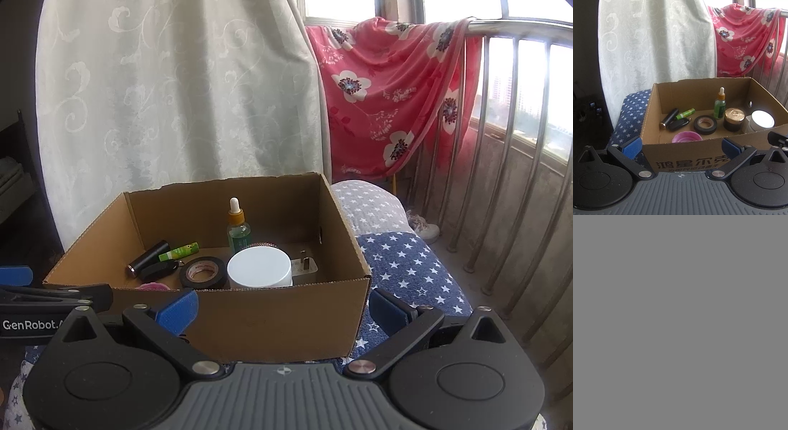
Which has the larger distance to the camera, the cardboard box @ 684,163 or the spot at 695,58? The spot at 695,58.
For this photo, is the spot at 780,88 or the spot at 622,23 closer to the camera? The spot at 622,23.
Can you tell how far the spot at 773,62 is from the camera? 94.3 centimetres.
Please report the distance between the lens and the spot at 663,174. 6.1 centimetres.
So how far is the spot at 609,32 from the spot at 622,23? 8.6 centimetres.
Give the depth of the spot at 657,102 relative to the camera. 35.0 centimetres.
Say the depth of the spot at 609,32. 31.4 centimetres.
